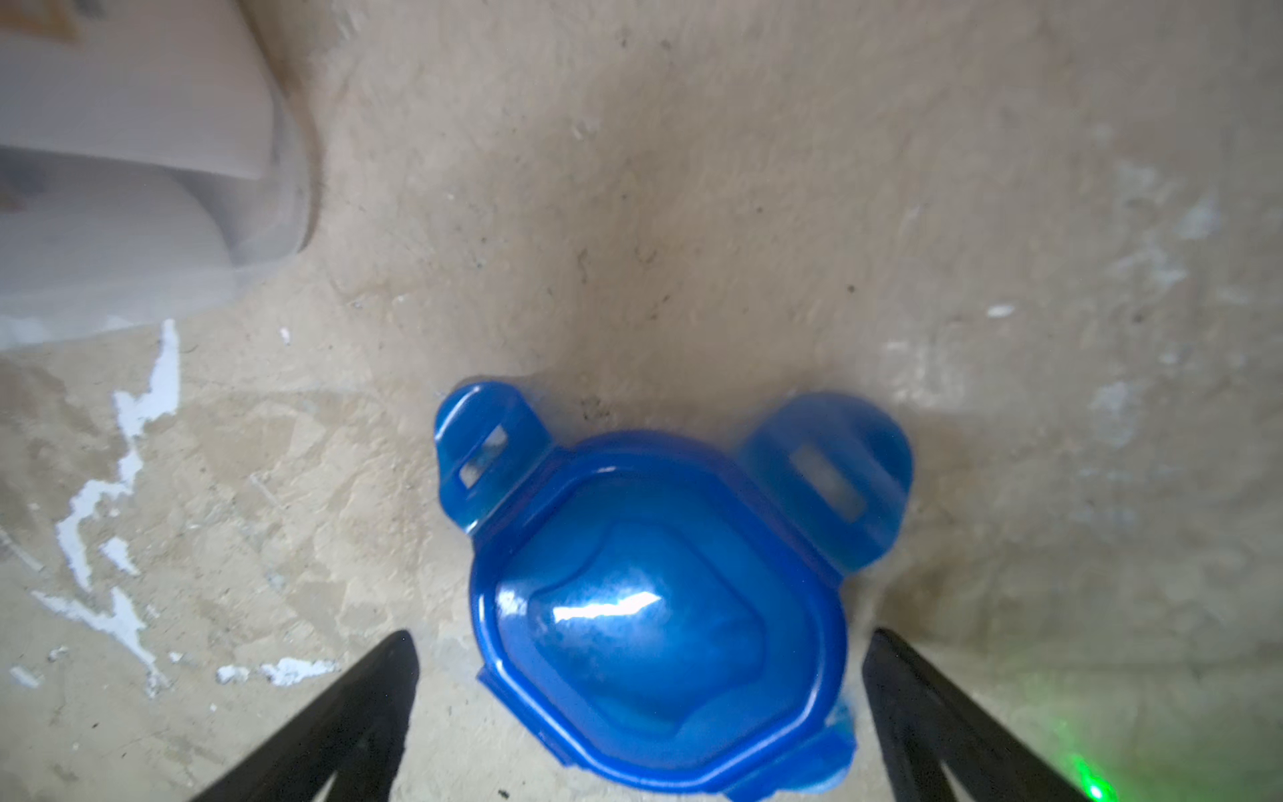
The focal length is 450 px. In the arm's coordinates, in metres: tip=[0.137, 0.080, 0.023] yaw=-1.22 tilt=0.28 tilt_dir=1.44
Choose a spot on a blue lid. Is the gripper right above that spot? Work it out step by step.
Blue lid: pixel (661, 563)
Where the gripper would land: (651, 621)
Offset right in the image ≈ 0.002 m
Offset up in the image ≈ 0.015 m
Image right, in the arm's axes = (cos(yaw), sin(yaw)) = (cos(-1.22), sin(-1.22)) = (0.344, -0.939)
Image up, in the arm's axes = (-sin(yaw), cos(yaw)) = (0.939, 0.344)
Move = offset right × image right + offset up × image up = 0.002 × (0.344, -0.939) + 0.015 × (0.939, 0.344) = (0.015, 0.003) m
New position = tip + move = (0.137, 0.080) + (0.015, 0.003) = (0.152, 0.083) m
Length of the move = √(0.015² + 0.003²) = 0.015 m
Lined up (within 0.02 m)? 0.015 < 0.02, so yes
